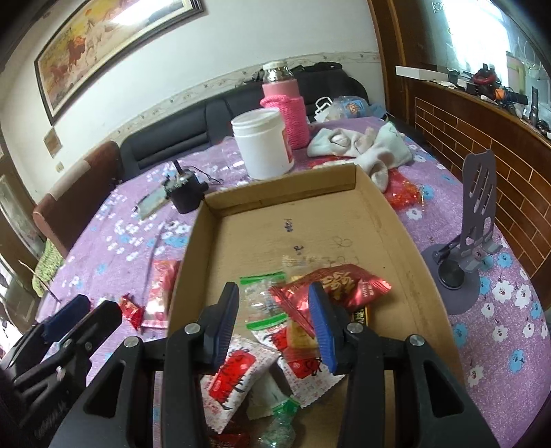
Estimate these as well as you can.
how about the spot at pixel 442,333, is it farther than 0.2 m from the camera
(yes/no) no
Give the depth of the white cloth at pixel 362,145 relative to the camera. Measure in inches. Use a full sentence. Looking through the camera, the white cloth at pixel 362,145 is about 11.3 in away.
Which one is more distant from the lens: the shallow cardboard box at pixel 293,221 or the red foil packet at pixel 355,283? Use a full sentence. From the camera's viewpoint, the farther of the shallow cardboard box at pixel 293,221 and the red foil packet at pixel 355,283 is the shallow cardboard box.
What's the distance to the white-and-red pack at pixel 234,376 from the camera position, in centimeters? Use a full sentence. Measured from the camera, the white-and-red pack at pixel 234,376 is 11.4 cm away.
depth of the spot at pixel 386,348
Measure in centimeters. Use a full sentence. The camera is separated from the spot at pixel 386,348 by 6.5 cm.
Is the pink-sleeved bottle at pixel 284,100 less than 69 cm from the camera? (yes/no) yes
